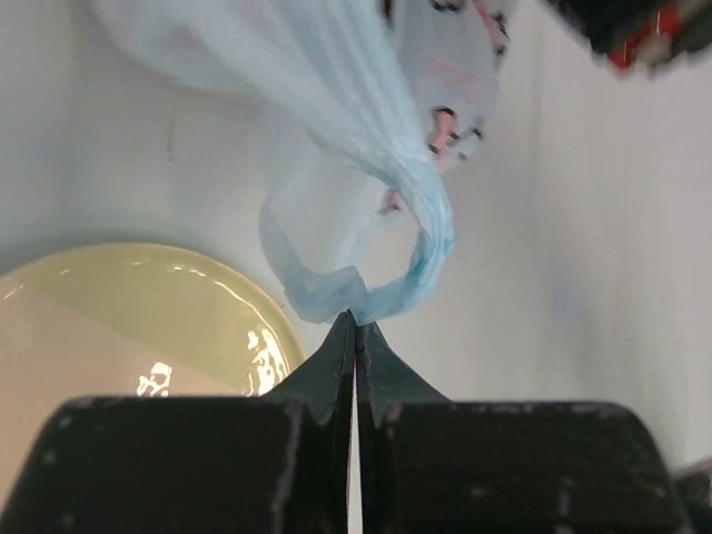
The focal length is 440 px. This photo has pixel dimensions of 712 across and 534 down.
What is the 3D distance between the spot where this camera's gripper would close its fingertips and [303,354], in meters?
0.159

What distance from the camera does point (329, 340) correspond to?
0.380 feet

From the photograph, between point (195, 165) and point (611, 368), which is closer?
point (195, 165)

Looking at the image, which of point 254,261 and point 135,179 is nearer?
point 135,179

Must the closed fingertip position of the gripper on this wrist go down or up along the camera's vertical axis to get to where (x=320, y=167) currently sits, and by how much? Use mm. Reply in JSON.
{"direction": "up", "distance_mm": 82}

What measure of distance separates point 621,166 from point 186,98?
47.0 cm

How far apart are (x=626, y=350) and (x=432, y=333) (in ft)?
0.994

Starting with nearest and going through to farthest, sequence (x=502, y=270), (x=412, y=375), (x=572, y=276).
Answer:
(x=412, y=375)
(x=502, y=270)
(x=572, y=276)

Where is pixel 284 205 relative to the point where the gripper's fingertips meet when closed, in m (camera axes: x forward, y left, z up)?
(0.139, 0.051, 0.057)

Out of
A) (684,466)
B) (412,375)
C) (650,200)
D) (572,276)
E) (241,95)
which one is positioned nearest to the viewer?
(412,375)

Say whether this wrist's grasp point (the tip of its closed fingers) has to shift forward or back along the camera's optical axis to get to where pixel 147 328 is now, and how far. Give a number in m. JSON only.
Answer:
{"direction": "forward", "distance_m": 0.097}

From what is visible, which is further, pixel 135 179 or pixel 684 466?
pixel 684 466

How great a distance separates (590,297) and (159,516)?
515 millimetres

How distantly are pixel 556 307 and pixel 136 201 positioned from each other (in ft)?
1.276

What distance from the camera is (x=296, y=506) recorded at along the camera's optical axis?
1.48 inches

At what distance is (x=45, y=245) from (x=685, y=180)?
0.702 meters

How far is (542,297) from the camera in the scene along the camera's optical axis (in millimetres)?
429

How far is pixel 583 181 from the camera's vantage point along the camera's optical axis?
1.514ft

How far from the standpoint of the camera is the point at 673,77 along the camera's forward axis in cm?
54.9

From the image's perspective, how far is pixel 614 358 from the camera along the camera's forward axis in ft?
1.633

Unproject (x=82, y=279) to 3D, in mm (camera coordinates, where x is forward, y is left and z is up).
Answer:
(229, 151, -9)

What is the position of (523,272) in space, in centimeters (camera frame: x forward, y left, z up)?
(41.4, -15.3, -0.8)

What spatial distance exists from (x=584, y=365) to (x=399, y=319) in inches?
10.05

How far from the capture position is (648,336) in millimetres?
535

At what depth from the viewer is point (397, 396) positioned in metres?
0.079

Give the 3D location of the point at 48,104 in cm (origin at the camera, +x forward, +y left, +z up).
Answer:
(22.5, 16.6, 8.4)

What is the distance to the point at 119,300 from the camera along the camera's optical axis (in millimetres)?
239
